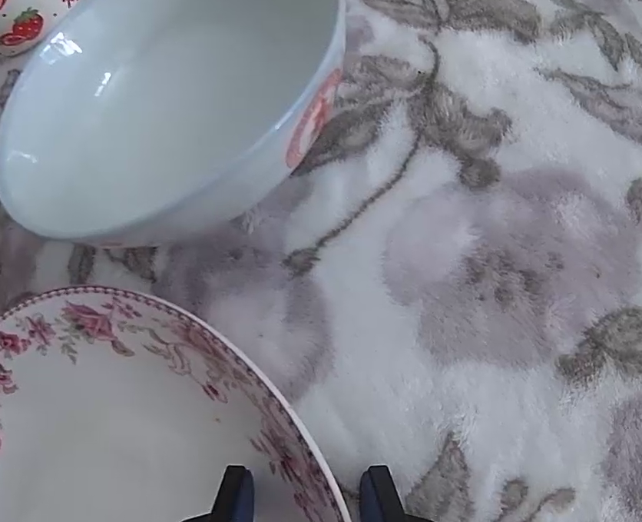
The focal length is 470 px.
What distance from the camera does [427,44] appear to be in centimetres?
15.7

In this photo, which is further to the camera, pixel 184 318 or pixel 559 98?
pixel 559 98

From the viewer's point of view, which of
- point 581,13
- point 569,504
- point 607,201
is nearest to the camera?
point 569,504

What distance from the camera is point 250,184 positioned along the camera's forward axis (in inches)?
4.07

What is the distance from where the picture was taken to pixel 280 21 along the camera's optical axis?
0.457ft

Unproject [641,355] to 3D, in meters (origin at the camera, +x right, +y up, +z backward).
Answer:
(0.090, -0.022, -0.108)

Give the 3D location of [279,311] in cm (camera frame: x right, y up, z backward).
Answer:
(-1.2, -1.5, -13.8)

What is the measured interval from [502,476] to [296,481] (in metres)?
0.06

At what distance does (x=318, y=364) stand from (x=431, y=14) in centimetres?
13.8

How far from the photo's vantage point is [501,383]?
11.6cm

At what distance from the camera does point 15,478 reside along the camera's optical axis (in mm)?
138

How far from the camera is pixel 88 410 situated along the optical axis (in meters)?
0.14

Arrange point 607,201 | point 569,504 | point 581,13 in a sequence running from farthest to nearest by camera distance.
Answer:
point 581,13 > point 607,201 > point 569,504

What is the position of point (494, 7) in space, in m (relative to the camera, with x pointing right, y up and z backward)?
(0.067, 0.102, -0.157)

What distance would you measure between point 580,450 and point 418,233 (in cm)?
7.6

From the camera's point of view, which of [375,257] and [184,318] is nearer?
[184,318]

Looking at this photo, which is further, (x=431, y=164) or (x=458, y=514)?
(x=431, y=164)

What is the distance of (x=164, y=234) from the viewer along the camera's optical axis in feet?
0.35

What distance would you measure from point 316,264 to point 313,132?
0.04 m

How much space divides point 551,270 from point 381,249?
50 mm

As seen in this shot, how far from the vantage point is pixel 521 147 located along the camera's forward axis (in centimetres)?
13.6

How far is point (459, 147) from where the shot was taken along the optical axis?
0.14 meters
